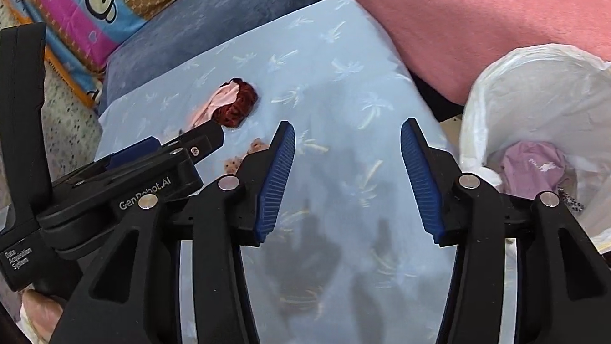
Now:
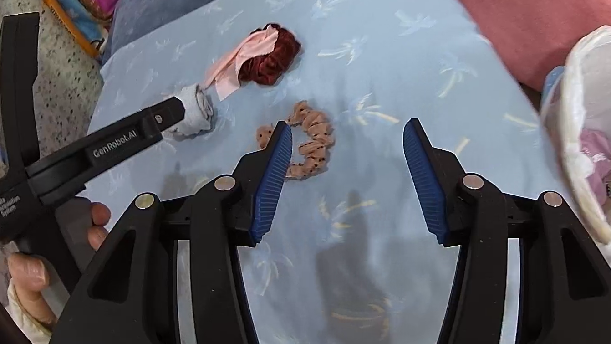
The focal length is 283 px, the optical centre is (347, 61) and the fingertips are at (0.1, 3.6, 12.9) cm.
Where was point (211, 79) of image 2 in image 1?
[191, 124]
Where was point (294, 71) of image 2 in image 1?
[253, 116]
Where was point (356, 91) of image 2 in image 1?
[298, 128]
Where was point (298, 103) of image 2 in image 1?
[254, 140]
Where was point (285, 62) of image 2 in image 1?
[245, 109]
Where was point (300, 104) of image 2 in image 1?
[255, 141]
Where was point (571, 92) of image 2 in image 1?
[472, 115]
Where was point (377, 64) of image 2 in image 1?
[315, 106]
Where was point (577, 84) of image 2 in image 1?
[478, 108]
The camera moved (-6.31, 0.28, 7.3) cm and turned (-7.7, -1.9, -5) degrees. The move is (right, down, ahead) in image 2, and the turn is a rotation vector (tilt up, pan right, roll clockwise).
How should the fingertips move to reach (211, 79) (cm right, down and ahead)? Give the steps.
Match in image 1: (191, 124)
Lens distortion: too large to triangulate
Depth ≈ 32.6 cm
Right of the camera ≈ -17.2 cm
Down from the camera ≈ 2.3 cm
Offset = (right, down, depth) - fingertips = (-17.2, 2.3, 32.6) - (0.1, 3.6, 12.9) = (-17.3, -1.3, 19.7) cm
Is that point where the fingertips would close? no
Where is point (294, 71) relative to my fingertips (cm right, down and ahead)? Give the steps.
Match in image 1: (253, 116)
Lens distortion: too large to triangulate
Depth ≈ 30.9 cm
Right of the camera ≈ -5.9 cm
Down from the camera ≈ 1.2 cm
Offset = (right, down, depth) - fingertips = (-5.9, 1.2, 30.9) - (0.1, 3.6, 12.9) = (-6.0, -2.4, 18.0) cm
Is that point where the fingertips would close? no
